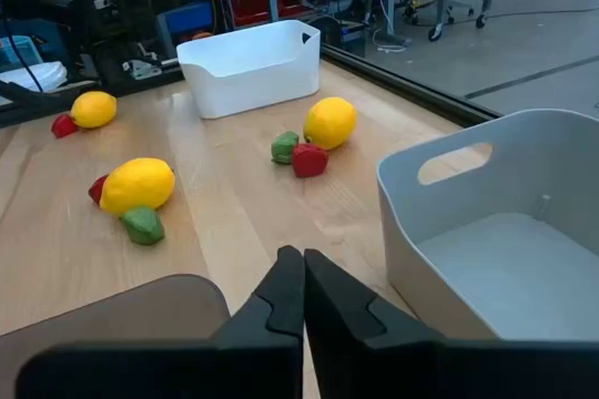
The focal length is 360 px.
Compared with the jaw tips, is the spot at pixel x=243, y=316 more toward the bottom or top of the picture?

The spot at pixel x=243, y=316 is closer to the bottom edge than the jaw tips.

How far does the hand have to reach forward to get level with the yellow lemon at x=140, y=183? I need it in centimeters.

For the fingertips to be even with the yellow lemon at x=140, y=183, the arm must advance 21.2 centimeters.

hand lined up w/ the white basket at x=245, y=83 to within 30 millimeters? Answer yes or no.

No

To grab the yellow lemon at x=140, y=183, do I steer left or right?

The yellow lemon at x=140, y=183 is positioned to the gripper's left.

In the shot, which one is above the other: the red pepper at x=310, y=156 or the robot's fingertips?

In the shot, the red pepper at x=310, y=156 is above the robot's fingertips.

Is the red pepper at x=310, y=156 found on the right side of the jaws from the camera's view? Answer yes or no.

Yes

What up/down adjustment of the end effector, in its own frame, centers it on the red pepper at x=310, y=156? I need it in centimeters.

The gripper's vertical error to the red pepper at x=310, y=156, expressed in its own frame, is 2.6 centimeters down.

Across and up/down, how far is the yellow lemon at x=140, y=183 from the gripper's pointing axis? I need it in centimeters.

To center the yellow lemon at x=140, y=183 on the tool axis, the gripper moves 12.9 centimeters left and 4.3 centimeters down.

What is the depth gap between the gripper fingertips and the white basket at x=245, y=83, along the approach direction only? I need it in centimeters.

The gripper's remaining advance to be level with the white basket at x=245, y=83 is 40.8 centimeters.

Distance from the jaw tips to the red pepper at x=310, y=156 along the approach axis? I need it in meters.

Counting only the direction the gripper points, the red pepper at x=310, y=156 is ahead of the jaw tips by 0.240 meters.

